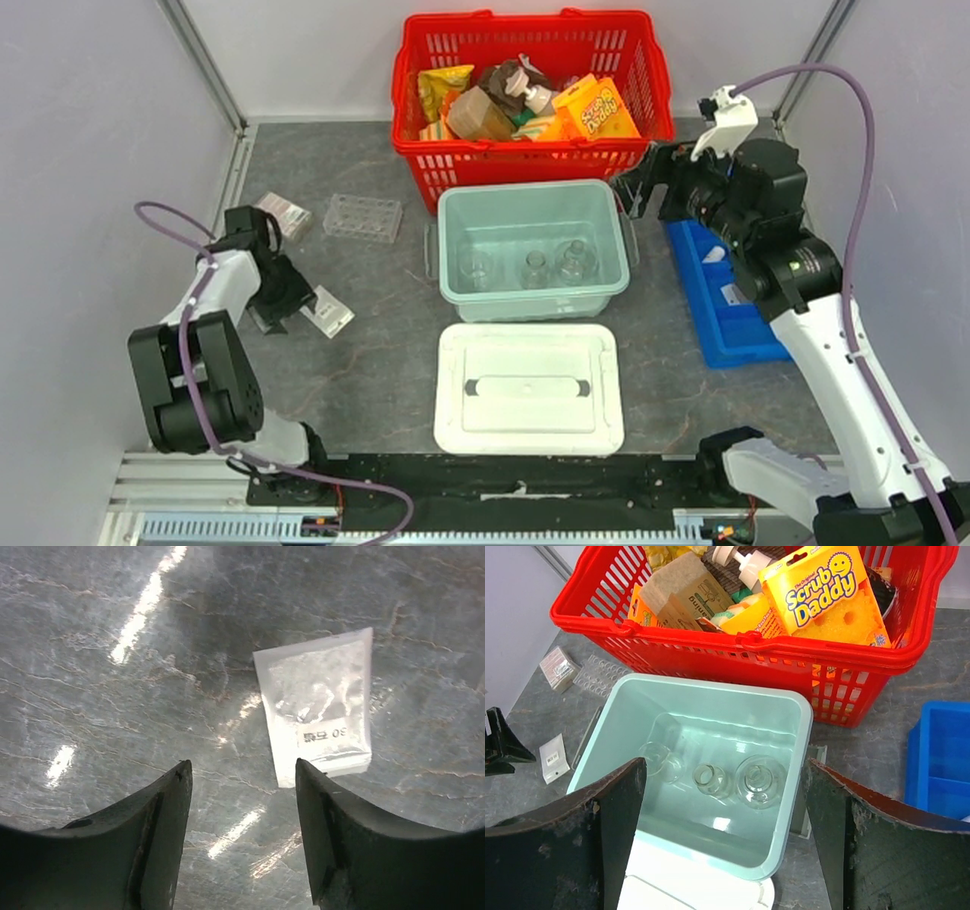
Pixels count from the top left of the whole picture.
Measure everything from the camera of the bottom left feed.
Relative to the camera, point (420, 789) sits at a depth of 212 mm.
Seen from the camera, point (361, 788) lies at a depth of 207 mm.
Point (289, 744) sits 180 mm from the camera.
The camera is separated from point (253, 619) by 138 mm.
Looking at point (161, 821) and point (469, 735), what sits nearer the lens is point (161, 821).
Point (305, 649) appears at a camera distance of 148 mm.
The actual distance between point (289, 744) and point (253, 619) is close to 77 mm.
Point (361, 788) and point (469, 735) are 74 mm apart.
